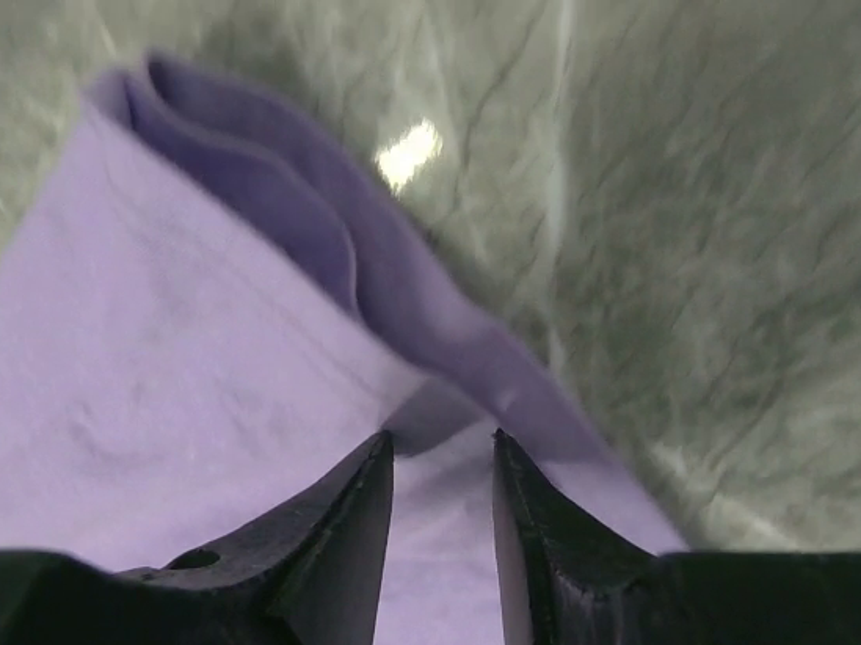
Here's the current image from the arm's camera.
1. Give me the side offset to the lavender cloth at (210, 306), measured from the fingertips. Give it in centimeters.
Something like 5.4 centimeters to the left.
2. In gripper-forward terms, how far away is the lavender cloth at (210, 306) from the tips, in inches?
About 0.9 inches along the axis.
